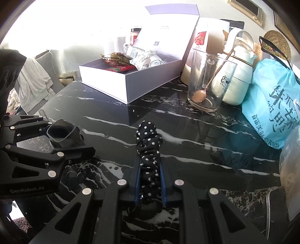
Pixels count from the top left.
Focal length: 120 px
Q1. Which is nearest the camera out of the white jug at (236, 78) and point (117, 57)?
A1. white jug at (236, 78)

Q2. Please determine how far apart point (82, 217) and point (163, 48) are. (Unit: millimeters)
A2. 435

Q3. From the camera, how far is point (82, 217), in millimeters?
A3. 42

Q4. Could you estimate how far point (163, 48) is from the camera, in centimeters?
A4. 32.0

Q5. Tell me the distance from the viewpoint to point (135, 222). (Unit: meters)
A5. 0.086

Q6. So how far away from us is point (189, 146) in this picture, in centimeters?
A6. 15.3

